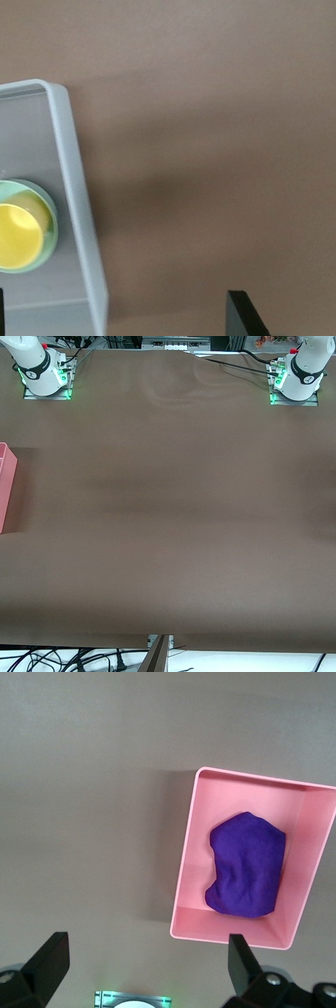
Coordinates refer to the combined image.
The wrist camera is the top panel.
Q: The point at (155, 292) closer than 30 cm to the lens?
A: nope
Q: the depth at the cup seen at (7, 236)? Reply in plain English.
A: The cup seen at (7, 236) has a depth from the camera of 42.0 cm.
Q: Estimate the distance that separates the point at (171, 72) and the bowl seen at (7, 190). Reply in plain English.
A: As the crow flies, the point at (171, 72) to the bowl seen at (7, 190) is 25.0 cm.
